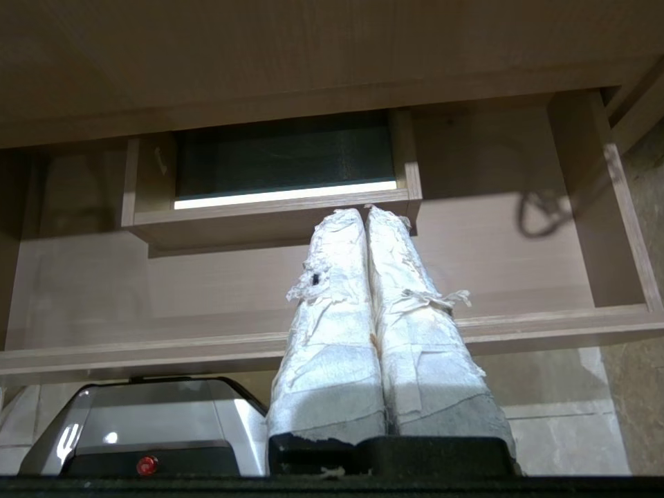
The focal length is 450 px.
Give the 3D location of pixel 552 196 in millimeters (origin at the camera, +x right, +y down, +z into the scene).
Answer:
(341, -81, 692)

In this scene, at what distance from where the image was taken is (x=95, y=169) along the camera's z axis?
80.3 centimetres

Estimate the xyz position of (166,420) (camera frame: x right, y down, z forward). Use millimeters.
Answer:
(-258, 267, 685)

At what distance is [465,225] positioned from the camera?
2.287 feet

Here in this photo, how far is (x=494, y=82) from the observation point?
54.9 centimetres

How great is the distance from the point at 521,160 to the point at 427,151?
0.147 m

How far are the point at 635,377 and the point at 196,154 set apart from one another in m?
0.853

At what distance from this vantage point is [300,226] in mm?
675

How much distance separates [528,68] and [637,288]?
0.296 metres

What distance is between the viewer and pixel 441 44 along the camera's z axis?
0.482 metres

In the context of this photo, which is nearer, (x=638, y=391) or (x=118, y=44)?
(x=118, y=44)

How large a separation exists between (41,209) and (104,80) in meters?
0.409

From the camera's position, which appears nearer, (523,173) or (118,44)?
(118,44)

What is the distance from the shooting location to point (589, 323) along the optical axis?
47.5 centimetres

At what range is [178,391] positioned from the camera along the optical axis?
2.288ft

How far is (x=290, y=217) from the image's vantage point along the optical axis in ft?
2.085

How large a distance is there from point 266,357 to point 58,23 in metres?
0.410

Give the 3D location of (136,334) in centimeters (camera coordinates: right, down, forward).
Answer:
(-31.5, 13.8, 71.2)

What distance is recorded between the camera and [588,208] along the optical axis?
0.628 m

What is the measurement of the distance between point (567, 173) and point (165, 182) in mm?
641

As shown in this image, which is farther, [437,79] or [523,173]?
[523,173]
